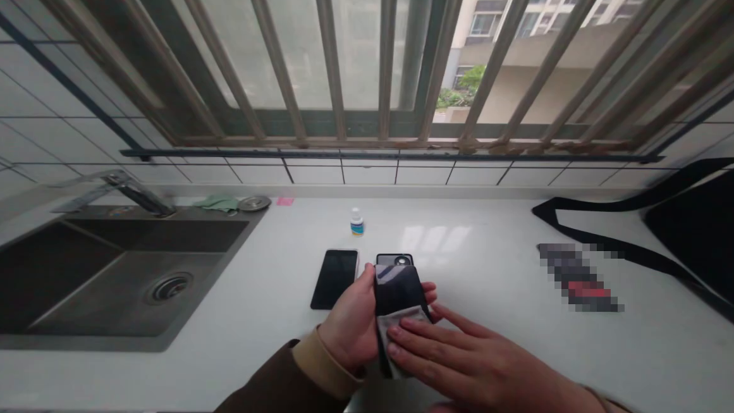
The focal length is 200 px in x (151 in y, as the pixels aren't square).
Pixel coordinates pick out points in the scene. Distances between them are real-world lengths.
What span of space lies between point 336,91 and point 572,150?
0.586 metres

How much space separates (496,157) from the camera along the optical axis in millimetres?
502

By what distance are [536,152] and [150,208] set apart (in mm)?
974

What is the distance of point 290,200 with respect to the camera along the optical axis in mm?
609

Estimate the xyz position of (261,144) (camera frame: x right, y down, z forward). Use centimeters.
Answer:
(-25.9, -20.5, 50.5)

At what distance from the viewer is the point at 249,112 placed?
0.449m

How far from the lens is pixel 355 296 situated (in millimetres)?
262

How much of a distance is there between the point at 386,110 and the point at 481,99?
0.196 metres

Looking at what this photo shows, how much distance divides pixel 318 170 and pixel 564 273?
0.631 meters

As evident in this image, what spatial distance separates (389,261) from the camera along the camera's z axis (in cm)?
43.1

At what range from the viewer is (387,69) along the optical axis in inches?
14.70

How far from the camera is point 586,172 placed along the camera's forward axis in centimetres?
57.3

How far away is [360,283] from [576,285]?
0.407 metres

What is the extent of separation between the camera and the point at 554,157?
1.645ft

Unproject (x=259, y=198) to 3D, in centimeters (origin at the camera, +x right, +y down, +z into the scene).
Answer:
(-31.0, -3.0, 59.6)

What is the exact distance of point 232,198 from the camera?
0.613m

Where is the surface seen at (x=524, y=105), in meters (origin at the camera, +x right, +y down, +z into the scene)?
(0.338, -0.289, 0.418)
